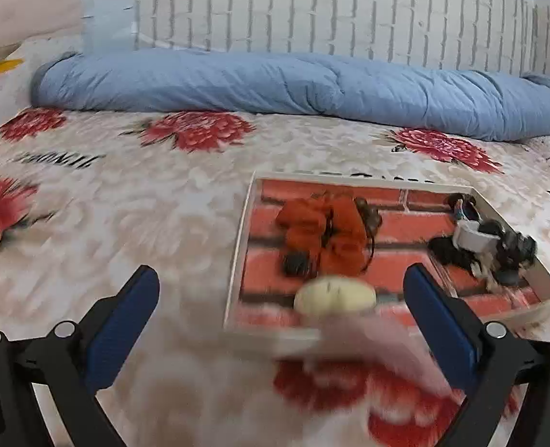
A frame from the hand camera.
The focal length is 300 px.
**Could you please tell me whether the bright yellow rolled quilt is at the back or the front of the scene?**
The rolled quilt at the back is light blue, not bright yellow.

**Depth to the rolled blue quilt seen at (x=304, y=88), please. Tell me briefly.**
It's roughly 69 cm from the lens.

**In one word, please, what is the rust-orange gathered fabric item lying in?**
Tray

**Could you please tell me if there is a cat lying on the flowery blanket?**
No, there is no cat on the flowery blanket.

